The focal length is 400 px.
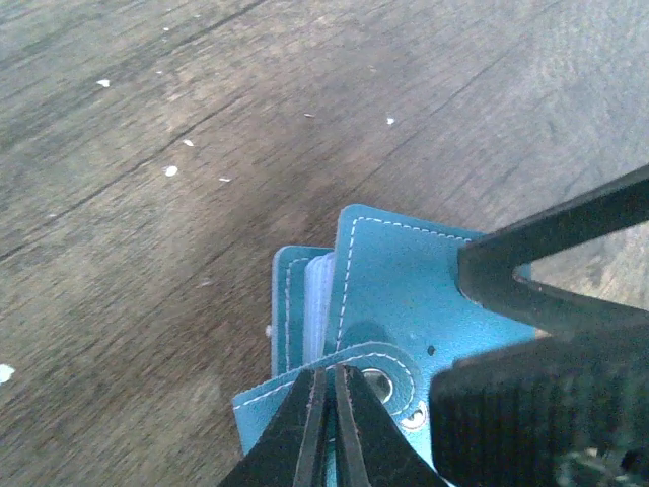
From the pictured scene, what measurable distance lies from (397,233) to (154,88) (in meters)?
0.07

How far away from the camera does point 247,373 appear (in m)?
0.10

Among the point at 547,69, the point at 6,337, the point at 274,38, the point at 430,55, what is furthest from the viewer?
the point at 547,69

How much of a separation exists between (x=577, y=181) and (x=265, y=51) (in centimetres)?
13.2

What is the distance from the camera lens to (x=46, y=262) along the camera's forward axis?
0.09m

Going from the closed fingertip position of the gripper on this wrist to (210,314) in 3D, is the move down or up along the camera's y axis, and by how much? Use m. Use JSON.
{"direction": "up", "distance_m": 0.017}

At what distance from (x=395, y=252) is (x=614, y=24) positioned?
17.1 cm

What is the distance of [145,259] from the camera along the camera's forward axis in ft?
0.33

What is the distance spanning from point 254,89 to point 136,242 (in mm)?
54

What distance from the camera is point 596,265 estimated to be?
0.520 ft

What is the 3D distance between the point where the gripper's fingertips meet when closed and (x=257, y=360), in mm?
23

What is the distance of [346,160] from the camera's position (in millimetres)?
123

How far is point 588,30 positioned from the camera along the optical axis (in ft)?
0.57

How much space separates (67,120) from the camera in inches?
3.80

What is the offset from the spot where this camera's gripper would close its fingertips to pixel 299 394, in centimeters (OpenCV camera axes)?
(-0.6, -0.6, -1.9)

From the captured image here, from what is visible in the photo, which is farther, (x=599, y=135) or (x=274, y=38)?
(x=599, y=135)

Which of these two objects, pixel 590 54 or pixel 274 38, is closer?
pixel 274 38

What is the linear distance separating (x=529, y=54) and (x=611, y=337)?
0.506 ft

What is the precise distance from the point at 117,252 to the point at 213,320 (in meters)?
0.03

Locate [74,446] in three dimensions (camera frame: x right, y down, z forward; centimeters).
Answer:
(-5.8, 4.5, 8.9)

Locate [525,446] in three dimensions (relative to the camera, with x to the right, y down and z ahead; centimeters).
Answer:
(2.2, 2.3, 4.4)

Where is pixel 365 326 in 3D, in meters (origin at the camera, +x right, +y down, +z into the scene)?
(0.009, 0.020, 0.102)

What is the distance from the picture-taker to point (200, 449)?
99 mm

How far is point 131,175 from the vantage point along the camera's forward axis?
0.10 m

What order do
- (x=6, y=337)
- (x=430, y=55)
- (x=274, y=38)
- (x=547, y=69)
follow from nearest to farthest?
1. (x=6, y=337)
2. (x=274, y=38)
3. (x=430, y=55)
4. (x=547, y=69)

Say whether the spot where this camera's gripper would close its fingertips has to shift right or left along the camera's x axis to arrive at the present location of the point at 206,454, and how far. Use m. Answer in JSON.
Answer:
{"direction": "left", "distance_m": 0.031}

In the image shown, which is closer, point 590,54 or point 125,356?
point 125,356
